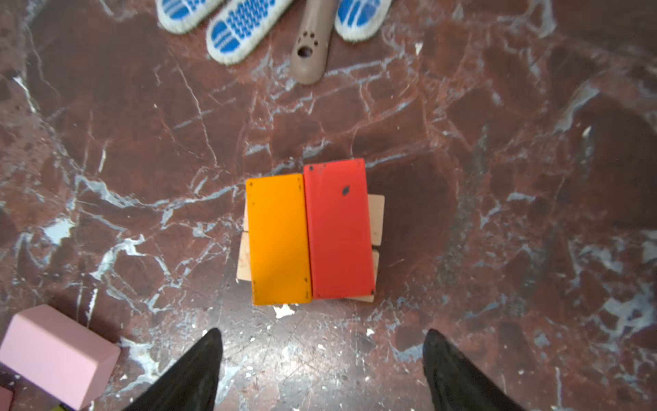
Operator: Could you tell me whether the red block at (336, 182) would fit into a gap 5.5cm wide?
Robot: Yes
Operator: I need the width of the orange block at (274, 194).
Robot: Approx. 2.9cm
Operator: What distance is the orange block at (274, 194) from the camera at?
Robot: Approx. 11.4cm
